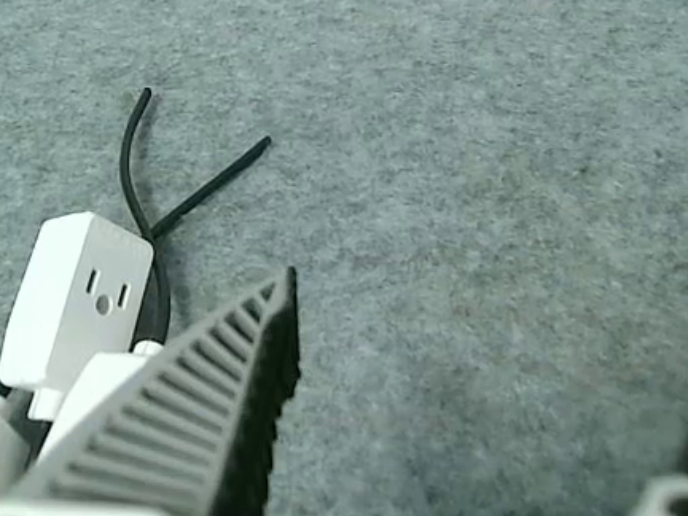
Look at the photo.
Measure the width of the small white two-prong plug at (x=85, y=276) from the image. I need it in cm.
It measures about 3.3 cm.

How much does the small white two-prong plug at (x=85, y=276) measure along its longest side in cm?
I'd guess 5.7 cm.

